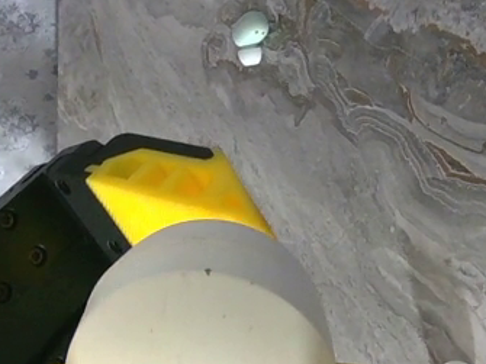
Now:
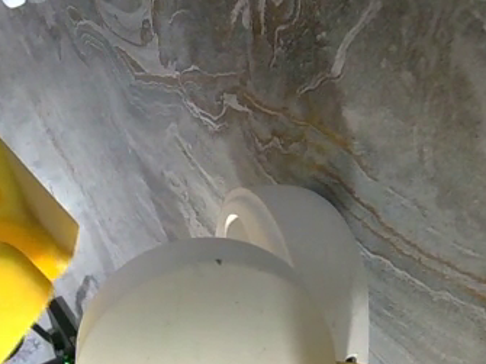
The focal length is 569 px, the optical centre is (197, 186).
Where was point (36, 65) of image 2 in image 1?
[237, 119]
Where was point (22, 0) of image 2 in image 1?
[257, 61]
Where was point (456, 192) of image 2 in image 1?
out of view
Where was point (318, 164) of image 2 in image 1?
out of view
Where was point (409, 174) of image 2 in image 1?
out of view
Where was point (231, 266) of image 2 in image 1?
moved
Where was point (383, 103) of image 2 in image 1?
out of view
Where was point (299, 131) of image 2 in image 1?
out of view
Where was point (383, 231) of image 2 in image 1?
out of view
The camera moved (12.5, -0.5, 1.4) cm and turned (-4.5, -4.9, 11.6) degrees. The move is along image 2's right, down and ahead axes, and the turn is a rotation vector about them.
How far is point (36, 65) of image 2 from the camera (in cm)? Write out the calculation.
Same point in image 1: (237, 119)
Lens distortion: small
Without the rotation = (237, 119) rotated by (4.5, 4.9, -11.6) degrees = (268, 61)
Disparity in x = 268 - 36 = 232 px
Pixels from centre = 268 - 197 = 71 px
Depth = (focal length · move right - pixels from centre · move ahead) / disparity = (569 · 12.5 - 71 · 1.4) / 232 = (7112.5 - 99.4) / 232 = 7013.1 / 232 = 30.2 cm
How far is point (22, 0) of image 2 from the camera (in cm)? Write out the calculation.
Same point in image 1: (257, 61)
Lens distortion: small
Without the rotation = (257, 61) rotated by (4.5, 4.9, -11.6) degrees = (276, -3)
Disparity in x = 276 - 22 = 254 px
Pixels from centre = 276 - 197 = 79 px
Depth = (focal length · move right - pixels from centre · move ahead) / disparity = (569 · 12.5 - 79 · 1.4) / 254 = (7112.5 - 110.6) / 254 = 7001.9 / 254 = 27.6 cm
